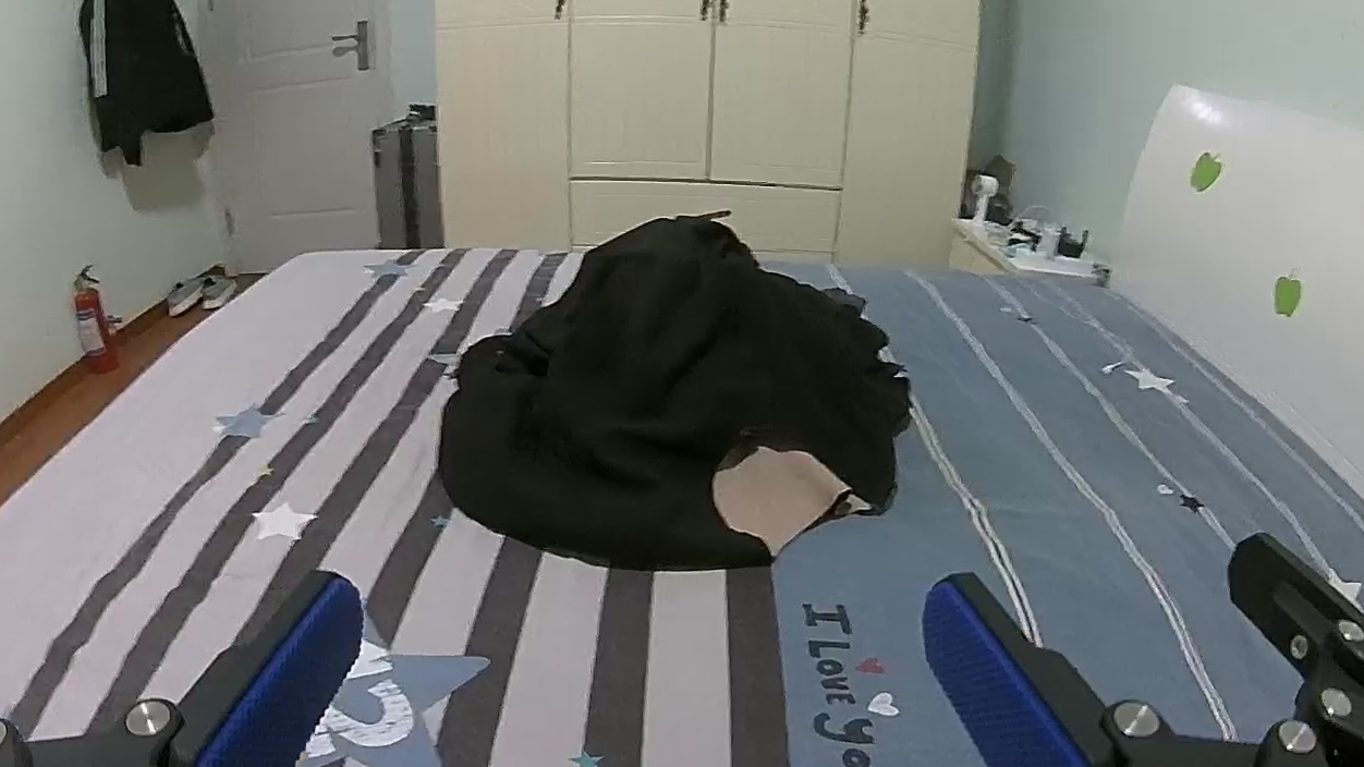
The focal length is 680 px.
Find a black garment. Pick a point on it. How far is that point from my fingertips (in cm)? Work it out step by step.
Where the fingertips would meet: pixel (643, 561), depth ≈ 13.1 cm
Black garment: pixel (665, 415), depth ≈ 74.4 cm
Forward = object depth − fingertip depth = 74.4 − 13.1 = 61.3 cm
Right of the fingertips ≈ 2.2 cm
Down from the fingertips ≈ -0.2 cm
Straight-line distance = √(forward² + right² + down²) = √(61.3² + 2.2² + (-0.2)²) = 61.3 cm
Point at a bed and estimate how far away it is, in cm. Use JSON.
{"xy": [120, 535], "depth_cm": 58.5}
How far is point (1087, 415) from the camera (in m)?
0.898
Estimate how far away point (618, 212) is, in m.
2.114
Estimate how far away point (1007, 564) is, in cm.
62.4
